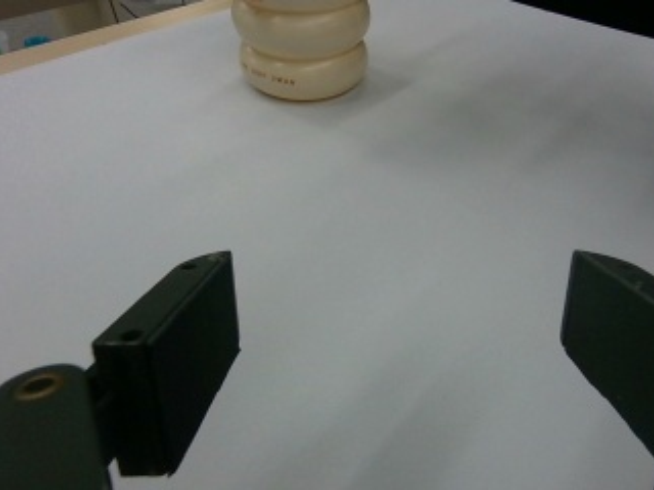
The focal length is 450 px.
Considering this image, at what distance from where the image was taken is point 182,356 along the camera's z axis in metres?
0.079

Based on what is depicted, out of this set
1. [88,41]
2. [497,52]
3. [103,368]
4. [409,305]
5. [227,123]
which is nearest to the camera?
[103,368]

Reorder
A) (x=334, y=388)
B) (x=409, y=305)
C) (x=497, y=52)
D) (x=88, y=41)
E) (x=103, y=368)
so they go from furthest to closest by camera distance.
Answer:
(x=88, y=41)
(x=497, y=52)
(x=409, y=305)
(x=334, y=388)
(x=103, y=368)

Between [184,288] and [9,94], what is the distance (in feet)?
1.218

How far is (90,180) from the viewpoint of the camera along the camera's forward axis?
0.940 feet

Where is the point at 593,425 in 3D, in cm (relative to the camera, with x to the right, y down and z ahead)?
(11.0, 7.5, 17.3)

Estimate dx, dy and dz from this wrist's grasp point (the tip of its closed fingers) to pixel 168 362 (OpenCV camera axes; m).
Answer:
(-0.045, 0.012, -0.038)

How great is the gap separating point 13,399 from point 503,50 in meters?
0.477

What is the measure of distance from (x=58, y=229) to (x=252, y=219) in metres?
0.105

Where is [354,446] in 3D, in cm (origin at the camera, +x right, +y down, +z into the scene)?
(1.1, 7.8, 17.1)

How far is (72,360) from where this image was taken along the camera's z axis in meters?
0.200

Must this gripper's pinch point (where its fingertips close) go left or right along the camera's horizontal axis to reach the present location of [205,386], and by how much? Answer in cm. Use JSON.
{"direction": "left", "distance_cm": 4.3}

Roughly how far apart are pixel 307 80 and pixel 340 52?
32 millimetres

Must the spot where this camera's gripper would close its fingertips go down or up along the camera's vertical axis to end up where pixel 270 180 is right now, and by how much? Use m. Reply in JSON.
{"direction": "up", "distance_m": 0.048}

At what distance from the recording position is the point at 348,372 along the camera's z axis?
0.633 ft

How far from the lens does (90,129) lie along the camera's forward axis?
0.328 m

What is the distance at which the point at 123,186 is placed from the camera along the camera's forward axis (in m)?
0.282

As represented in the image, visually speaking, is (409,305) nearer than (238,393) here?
No

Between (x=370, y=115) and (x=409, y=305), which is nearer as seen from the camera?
(x=409, y=305)

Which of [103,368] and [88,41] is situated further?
[88,41]

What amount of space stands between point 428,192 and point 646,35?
1.506 ft

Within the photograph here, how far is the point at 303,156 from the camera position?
0.304 metres

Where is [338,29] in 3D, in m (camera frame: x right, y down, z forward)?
(0.008, -0.151, 0.310)

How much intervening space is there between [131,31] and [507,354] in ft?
1.637

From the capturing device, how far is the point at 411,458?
167mm

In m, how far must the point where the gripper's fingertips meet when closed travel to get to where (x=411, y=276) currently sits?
0.120

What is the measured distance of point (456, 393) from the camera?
0.606 ft
